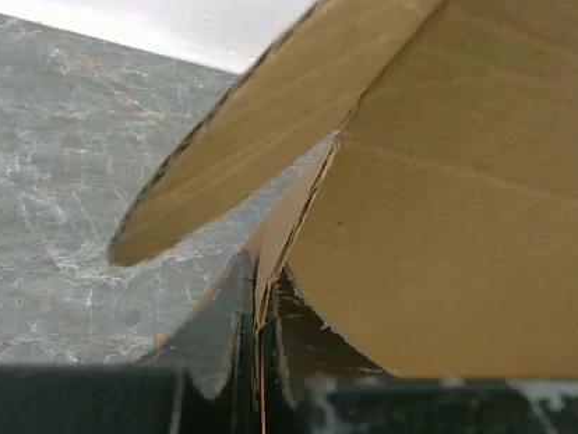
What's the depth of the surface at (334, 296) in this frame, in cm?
about 18.6 cm

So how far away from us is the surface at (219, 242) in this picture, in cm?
about 39.4 cm

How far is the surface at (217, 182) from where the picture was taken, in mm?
about 88 mm

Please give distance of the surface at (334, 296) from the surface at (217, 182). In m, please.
about 0.106 m

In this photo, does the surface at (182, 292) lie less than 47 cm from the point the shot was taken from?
yes

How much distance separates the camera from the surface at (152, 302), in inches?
about 13.3 in

